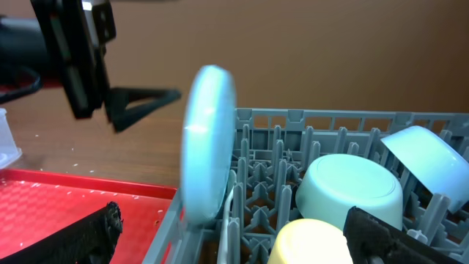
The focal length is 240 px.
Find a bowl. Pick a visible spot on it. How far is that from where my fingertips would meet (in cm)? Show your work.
Where the fingertips would meet: pixel (231, 218), depth: about 9.5 cm
Bowl: pixel (437, 165), depth: about 26.7 cm
Ahead = object depth - fingertip depth = 26.7 - 9.5 = 17.2 cm
Right of the fingertips: about 23.2 cm
Down from the fingertips: about 0.4 cm
Distance = sqrt(ahead^2 + right^2 + down^2) = sqrt(17.2^2 + 23.2^2 + 0.4^2) = 28.9 cm
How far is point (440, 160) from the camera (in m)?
0.267
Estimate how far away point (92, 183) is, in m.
0.396
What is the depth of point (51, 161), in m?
0.484
